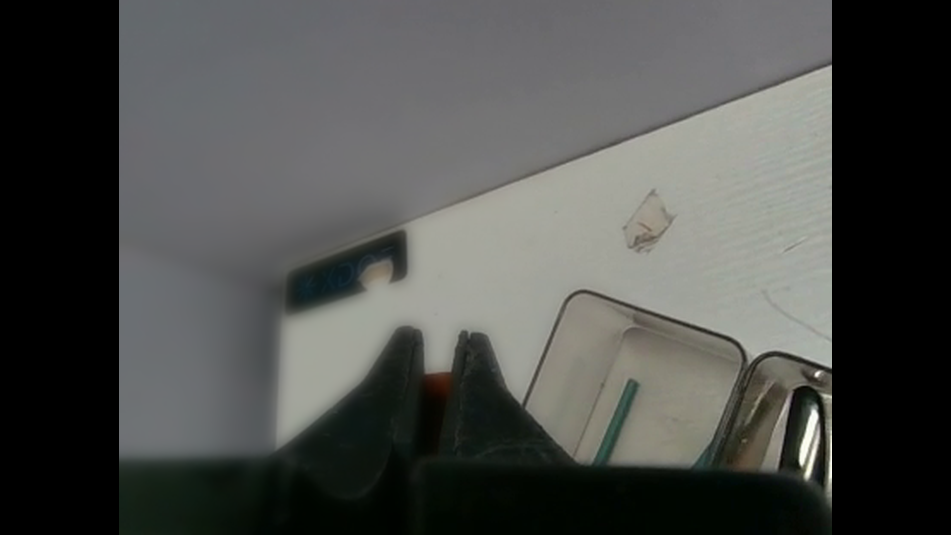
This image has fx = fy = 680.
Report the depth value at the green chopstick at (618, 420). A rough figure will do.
313 millimetres
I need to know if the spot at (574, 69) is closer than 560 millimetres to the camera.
yes
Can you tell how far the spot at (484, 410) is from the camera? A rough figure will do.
96 millimetres
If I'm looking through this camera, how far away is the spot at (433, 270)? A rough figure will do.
408 millimetres
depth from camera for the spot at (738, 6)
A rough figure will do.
276 millimetres
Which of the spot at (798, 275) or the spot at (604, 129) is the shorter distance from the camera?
the spot at (798, 275)
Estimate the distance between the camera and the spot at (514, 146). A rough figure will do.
363 millimetres
